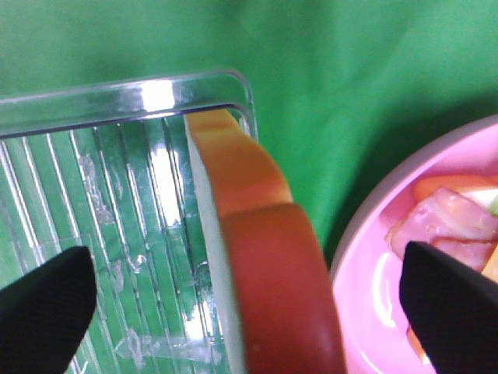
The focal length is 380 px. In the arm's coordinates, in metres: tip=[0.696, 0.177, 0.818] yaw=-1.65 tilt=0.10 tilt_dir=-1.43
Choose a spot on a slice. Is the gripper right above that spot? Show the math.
Slice: at (260, 257)
Going straight down, the gripper lands at: (228, 177)
Offset right in the image ≈ -0.002 m
Offset up in the image ≈ 0.030 m, ignoring height (the point only appears below the landing spot because of the viewpoint)
Image right, in the arm's axes = (cos(yaw), sin(yaw)) = (cos(-1.65), sin(-1.65)) = (-0.079, -0.997)
Image up, in the arm's axes = (-sin(yaw), cos(yaw)) = (0.997, -0.079)
Move = offset right × image right + offset up × image up = -0.002 × (-0.079, -0.997) + 0.030 × (0.997, -0.079) = (0.030, 0.000) m
New position = tip + move = (0.696, 0.177) + (0.030, 0.000) = (0.726, 0.177) m
Length of the move = √(0.030² + 0.000²) = 0.030 m
Lined up (within 0.02 m)? 0.030 ≥ 0.02, so no
